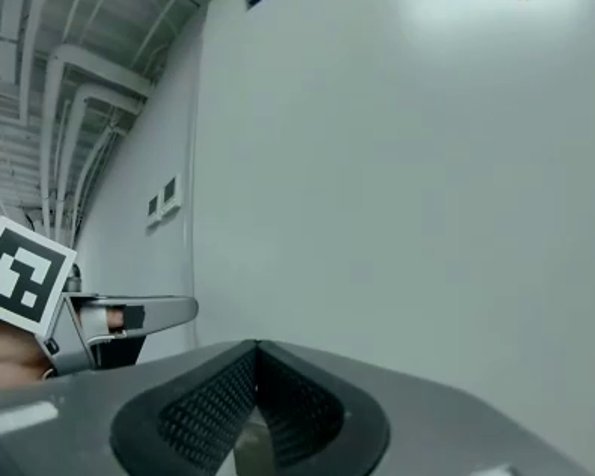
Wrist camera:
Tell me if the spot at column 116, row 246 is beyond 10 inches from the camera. yes
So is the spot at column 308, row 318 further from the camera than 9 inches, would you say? no
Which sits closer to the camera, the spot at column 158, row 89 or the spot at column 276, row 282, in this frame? the spot at column 276, row 282
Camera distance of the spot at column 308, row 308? 7.2 inches
